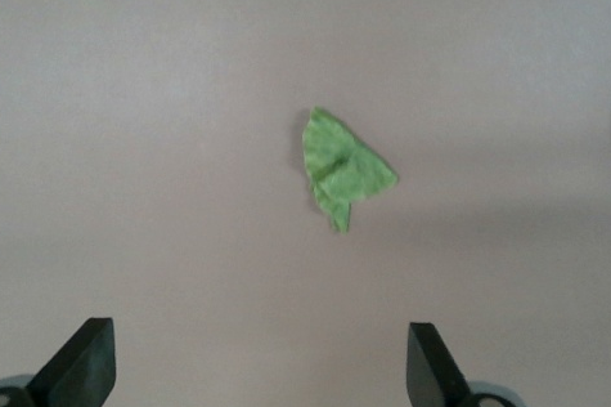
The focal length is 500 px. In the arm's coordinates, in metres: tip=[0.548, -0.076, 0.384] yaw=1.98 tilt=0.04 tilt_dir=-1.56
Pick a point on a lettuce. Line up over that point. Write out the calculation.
Lettuce: at (344, 166)
Spot straight below the gripper: (296, 188)
Offset right in the image ≈ 0.053 m
Offset up in the image ≈ 0.024 m
Image right, in the arm's axes = (cos(yaw), sin(yaw)) = (cos(1.98), sin(1.98)) = (-0.398, 0.917)
Image up, in the arm's axes = (-sin(yaw), cos(yaw)) = (-0.917, -0.398)
Move = offset right × image right + offset up × image up = 0.053 × (-0.398, 0.917) + 0.024 × (-0.917, -0.398) = (-0.043, 0.039) m
Target = tip + move = (0.548, -0.076) + (-0.043, 0.039) = (0.505, -0.037) m
Distance to move = √((-0.043)² + 0.039²) = 0.058 m
Lined up before the move (within 0.02 m)? 0.058 ≥ 0.02, so no
